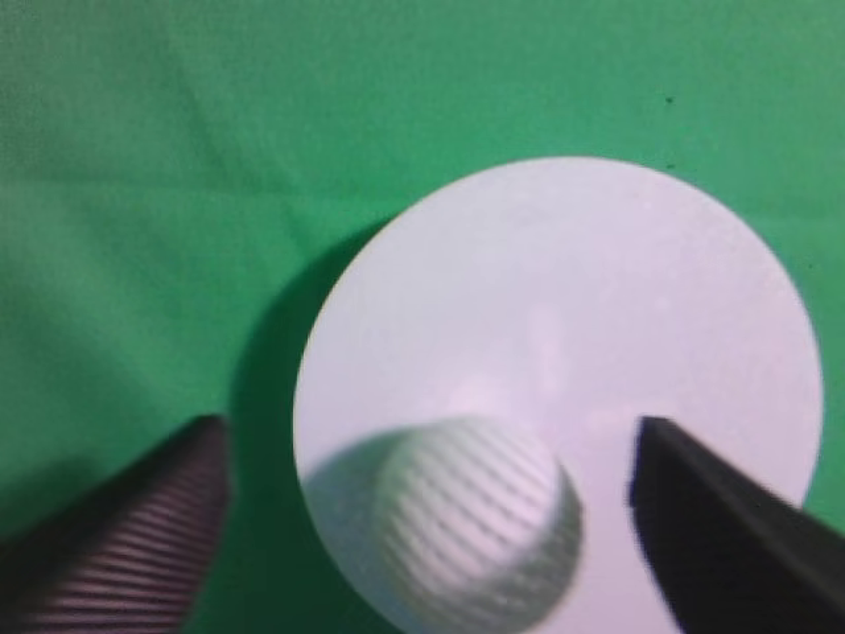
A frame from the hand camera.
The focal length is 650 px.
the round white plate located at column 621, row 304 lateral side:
right
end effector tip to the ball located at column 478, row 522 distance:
2 cm
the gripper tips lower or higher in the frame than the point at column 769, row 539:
higher
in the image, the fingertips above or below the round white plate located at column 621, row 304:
below
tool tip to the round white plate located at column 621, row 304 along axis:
4 cm
